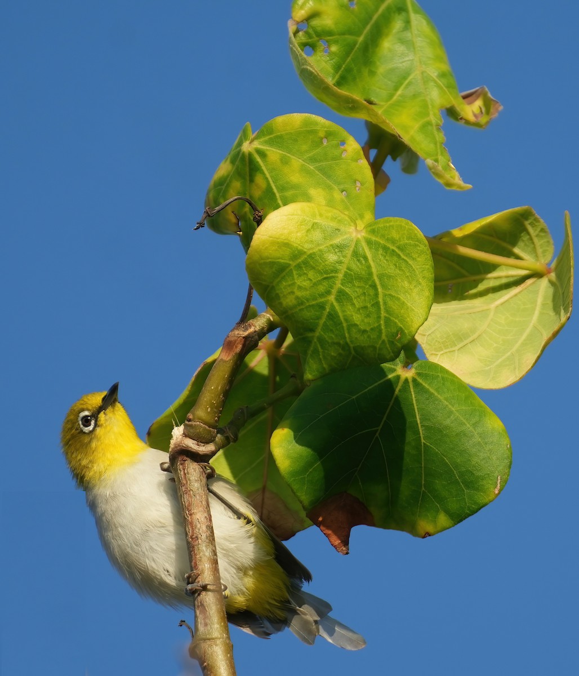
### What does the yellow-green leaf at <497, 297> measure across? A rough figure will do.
approximately 44 mm

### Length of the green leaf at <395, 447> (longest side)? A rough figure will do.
approximately 52 mm

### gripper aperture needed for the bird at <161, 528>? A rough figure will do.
approximately 39 mm

